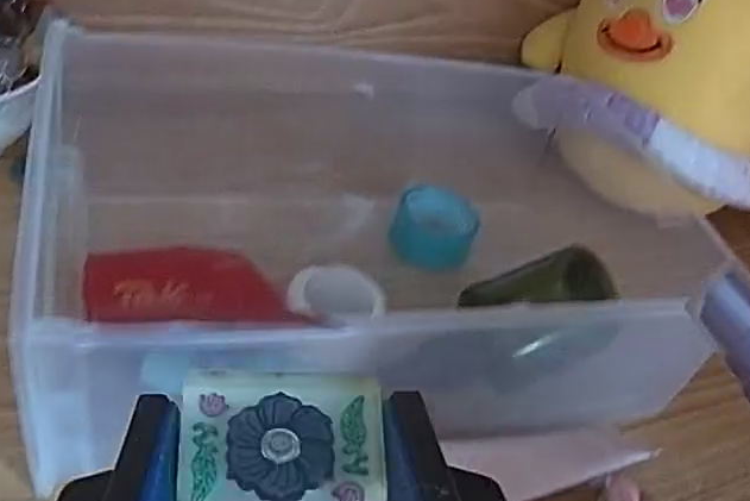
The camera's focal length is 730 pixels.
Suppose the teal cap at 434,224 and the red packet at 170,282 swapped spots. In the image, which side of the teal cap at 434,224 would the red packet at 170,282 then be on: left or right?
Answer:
right
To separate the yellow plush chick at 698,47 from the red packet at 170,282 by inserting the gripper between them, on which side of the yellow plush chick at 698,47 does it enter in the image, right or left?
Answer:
left
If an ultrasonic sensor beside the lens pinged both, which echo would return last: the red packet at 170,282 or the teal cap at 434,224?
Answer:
the teal cap
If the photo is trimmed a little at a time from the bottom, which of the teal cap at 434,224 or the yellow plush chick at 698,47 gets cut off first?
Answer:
the teal cap
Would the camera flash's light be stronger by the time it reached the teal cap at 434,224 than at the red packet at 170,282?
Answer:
no
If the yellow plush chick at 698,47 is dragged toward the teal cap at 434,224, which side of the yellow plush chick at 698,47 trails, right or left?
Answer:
right
